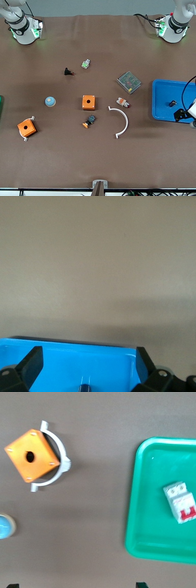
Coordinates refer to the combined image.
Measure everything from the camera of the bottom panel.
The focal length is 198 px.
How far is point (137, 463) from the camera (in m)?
0.39
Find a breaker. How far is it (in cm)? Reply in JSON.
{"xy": [181, 502], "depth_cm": 36.9}
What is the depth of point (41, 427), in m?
0.40
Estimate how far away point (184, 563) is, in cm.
47.5
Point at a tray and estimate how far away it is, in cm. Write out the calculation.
Pixel: (156, 539)
Endpoints: (188, 563), (194, 439)
Span in pixels = √((194 − 188)² + (563 − 439)²) = 124 px
Physical span ≈ 26.6 cm
Distance from the camera = focal length × physical span / span in pixels = 198 × 26.6 / 124 = 42.5 cm
